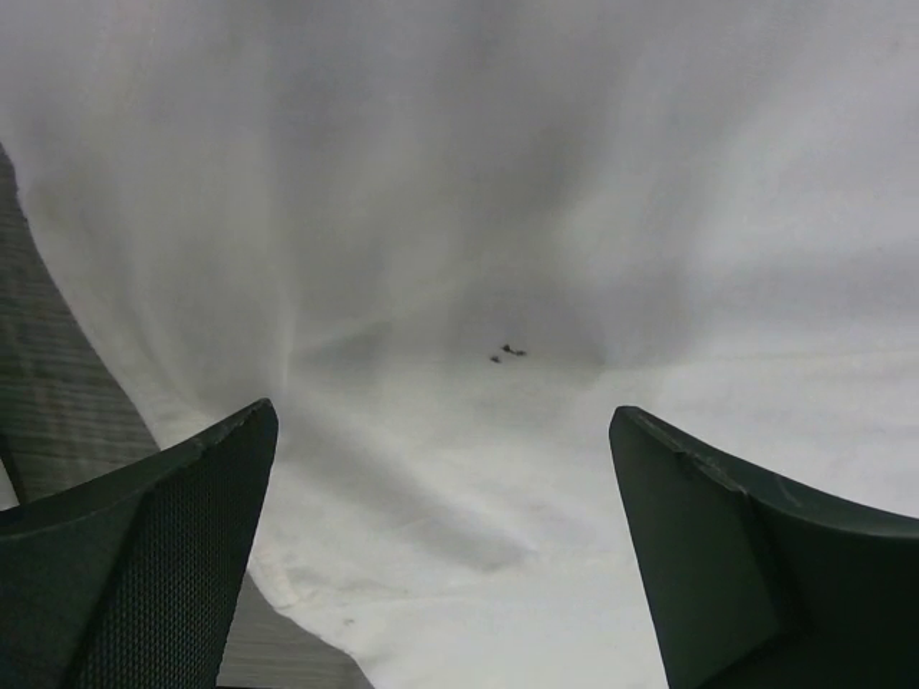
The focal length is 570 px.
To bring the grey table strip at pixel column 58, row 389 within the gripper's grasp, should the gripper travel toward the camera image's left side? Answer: yes
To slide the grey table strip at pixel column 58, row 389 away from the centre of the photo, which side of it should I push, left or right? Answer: right
